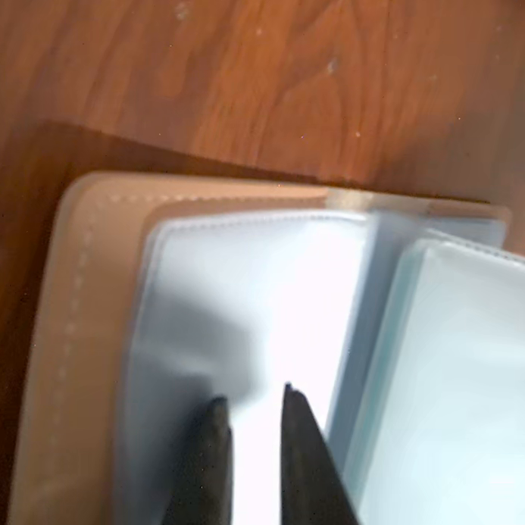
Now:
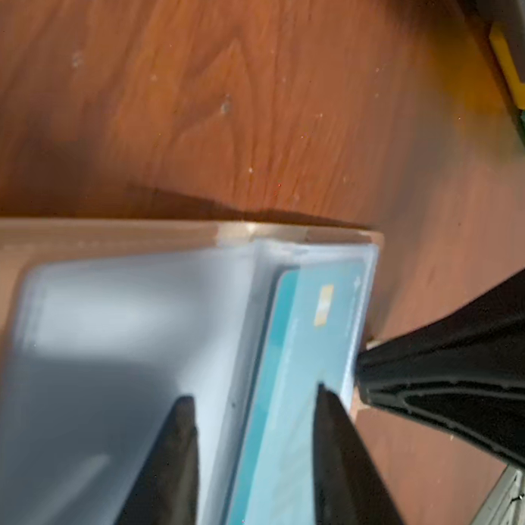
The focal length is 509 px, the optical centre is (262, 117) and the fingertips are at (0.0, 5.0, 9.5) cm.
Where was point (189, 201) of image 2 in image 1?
[294, 164]
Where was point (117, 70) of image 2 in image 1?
[222, 23]
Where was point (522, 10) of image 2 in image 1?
out of view
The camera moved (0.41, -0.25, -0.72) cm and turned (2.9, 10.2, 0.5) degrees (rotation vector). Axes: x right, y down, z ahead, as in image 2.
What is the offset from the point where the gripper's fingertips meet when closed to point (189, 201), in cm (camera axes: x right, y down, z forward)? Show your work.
Same point in image 1: (294, 164)
Lens distortion: small
Without the rotation = (294, 164) rotated by (-2.9, -10.2, -0.5) degrees = (204, 191)
Disparity in x = 204 - 189 = 15 px
Pixels from centre = 204 - 262 = -58 px
Depth = (focal length * move right - pixels from centre * move ahead) / disparity = (509 * 0.41 - (-58) * (-0.72)) / 15 = (208.69 - 41.76) / 15 = 166.93 / 15 = 11.1 cm
Right of the camera = (x - centre x) * depth / focal length = (189 - 262) * 11.1 / 509 = -1.6 cm
Down from the camera = (y - centre y) * depth / focal length = (201 - 117) * 11.1 / 509 = 1.8 cm
Offset = (right, down, depth) - fingertips = (-1.6, 1.8, 11.1) - (0.0, 5.0, 9.5) = (-1.6, -3.2, 1.6) cm
Is that point where the fingertips would close? no
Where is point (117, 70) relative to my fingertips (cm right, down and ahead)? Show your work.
Same point in image 1: (222, 23)
Lens distortion: small, but non-square pixels can throw off triangulation
Depth by eye ~ 9.2 cm
Right of the camera = (x - centre x) * depth / focal length = (117 - 262) * 9.2 / 509 = -2.6 cm
Down from the camera = (y - centre y) * depth / focal length = (70 - 117) * 9.2 / 509 = -0.8 cm
Offset = (right, down, depth) - fingertips = (-2.6, -0.8, 9.2) - (0.0, 5.0, 9.5) = (-2.6, -5.8, -0.3) cm
Is that point where the fingertips would close? no
